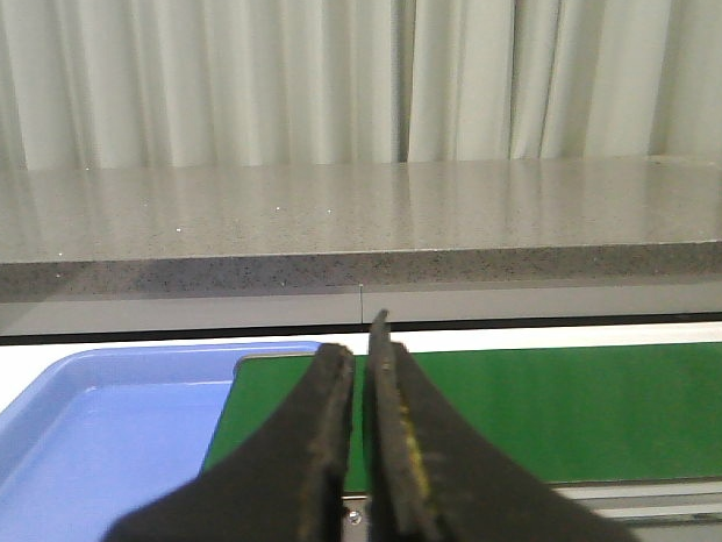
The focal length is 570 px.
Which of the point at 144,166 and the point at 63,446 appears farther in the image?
the point at 144,166

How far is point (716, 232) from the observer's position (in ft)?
2.056

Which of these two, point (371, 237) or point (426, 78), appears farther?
point (426, 78)

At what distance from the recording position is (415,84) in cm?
112.2

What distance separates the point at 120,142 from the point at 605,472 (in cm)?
109.3

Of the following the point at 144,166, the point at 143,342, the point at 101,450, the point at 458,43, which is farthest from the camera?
the point at 144,166

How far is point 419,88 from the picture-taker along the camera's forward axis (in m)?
1.125

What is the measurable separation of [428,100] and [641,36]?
1.395 ft

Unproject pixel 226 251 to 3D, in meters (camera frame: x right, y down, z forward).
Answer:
(-0.146, -0.021, 0.618)

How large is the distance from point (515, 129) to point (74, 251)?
0.866m

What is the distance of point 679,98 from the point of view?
3.791ft

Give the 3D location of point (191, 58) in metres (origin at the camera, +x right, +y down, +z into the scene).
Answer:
(-0.328, -0.410, 1.093)

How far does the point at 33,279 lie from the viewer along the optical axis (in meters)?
0.611

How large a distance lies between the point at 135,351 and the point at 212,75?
2.411 feet

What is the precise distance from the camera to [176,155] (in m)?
1.152

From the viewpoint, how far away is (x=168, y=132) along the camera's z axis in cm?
113.9

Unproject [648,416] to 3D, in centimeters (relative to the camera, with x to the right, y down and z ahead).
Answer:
(17.7, 9.0, 35.7)

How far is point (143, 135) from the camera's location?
3.741ft

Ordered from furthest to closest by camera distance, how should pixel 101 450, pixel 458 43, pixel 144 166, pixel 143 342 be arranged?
pixel 144 166 → pixel 458 43 → pixel 143 342 → pixel 101 450

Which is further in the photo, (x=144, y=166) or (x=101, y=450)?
(x=144, y=166)

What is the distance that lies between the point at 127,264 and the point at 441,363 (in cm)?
36.2

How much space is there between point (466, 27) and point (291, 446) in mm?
1136

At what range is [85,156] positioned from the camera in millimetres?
1151
